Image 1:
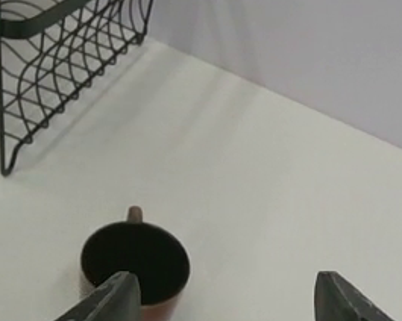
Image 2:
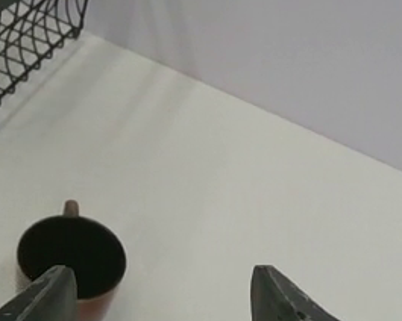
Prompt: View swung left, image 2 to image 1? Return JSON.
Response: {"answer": "yes"}

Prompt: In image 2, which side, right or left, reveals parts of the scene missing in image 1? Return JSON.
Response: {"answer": "right"}

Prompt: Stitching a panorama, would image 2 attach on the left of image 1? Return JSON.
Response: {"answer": "no"}

